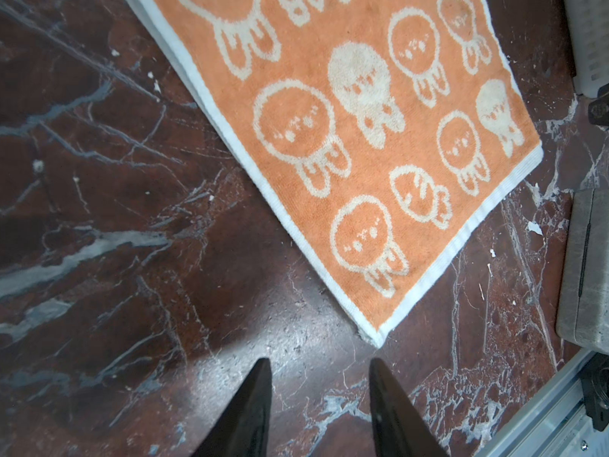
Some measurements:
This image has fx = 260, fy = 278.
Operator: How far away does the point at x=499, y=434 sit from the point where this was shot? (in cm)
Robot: Around 22.2 cm
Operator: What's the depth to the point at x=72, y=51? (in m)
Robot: Around 0.121 m
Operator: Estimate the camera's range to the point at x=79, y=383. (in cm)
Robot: Around 12.0 cm
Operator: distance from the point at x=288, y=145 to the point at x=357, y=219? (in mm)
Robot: Around 62 mm
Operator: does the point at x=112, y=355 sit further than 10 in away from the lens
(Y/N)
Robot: N
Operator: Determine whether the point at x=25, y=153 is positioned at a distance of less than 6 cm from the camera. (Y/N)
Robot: N
